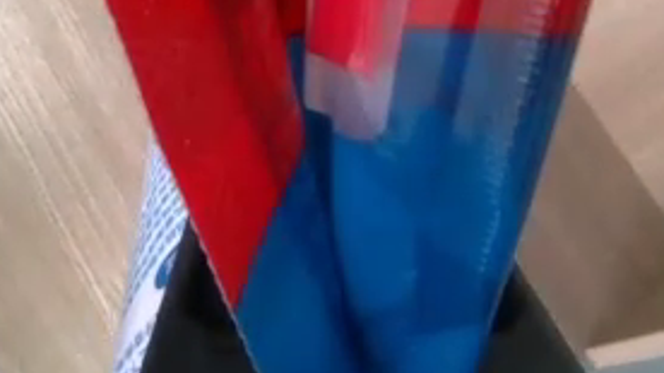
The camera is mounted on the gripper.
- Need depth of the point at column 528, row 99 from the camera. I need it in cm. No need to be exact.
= 6
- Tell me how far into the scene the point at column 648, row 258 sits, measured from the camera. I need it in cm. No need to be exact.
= 59
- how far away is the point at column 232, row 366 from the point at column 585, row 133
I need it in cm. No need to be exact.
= 57
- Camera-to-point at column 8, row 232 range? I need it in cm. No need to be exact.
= 41
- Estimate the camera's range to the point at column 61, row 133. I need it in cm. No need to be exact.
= 44
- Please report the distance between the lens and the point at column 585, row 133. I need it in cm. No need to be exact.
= 61
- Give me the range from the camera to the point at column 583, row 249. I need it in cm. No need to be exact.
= 58
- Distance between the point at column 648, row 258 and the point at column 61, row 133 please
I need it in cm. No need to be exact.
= 42
